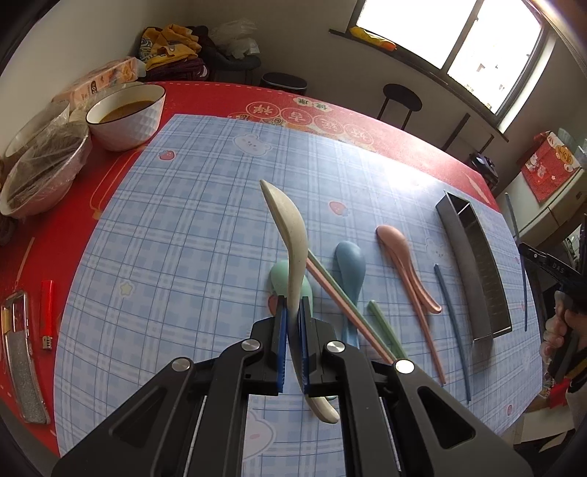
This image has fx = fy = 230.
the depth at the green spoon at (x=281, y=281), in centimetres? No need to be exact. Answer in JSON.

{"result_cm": 22}

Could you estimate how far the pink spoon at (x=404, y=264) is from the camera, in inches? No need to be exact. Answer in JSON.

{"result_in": 11}

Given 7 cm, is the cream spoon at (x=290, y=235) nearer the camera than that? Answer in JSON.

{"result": false}

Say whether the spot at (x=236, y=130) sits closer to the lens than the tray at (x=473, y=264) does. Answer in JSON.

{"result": false}

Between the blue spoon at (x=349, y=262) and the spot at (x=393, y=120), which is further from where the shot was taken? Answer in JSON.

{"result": "spot at (x=393, y=120)"}

